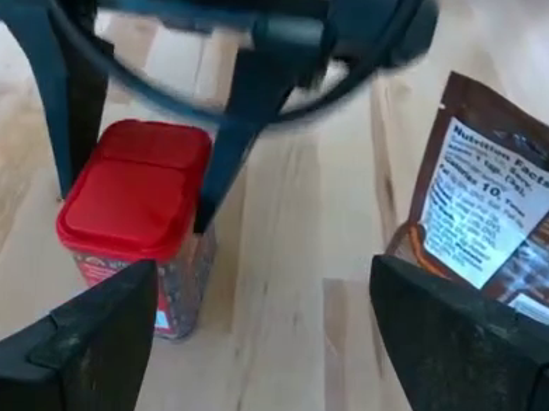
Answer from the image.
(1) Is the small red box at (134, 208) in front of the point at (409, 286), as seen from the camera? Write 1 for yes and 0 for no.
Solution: 0
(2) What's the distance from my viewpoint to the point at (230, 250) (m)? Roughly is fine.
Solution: 0.25m
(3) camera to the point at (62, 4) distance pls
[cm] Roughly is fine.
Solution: 15cm
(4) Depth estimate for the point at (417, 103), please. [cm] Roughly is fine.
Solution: 33cm
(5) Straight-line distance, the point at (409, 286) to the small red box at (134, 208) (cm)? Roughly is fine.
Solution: 10cm
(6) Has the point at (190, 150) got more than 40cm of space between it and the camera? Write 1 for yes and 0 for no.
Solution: 0
